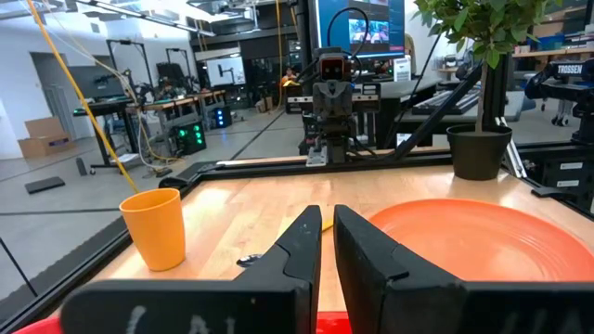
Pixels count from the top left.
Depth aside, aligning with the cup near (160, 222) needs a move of 20.1 cm left and 15.1 cm down.
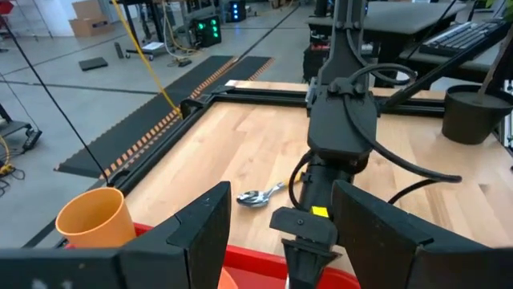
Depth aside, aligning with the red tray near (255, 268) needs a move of 1.6 cm left and 23.0 cm down.
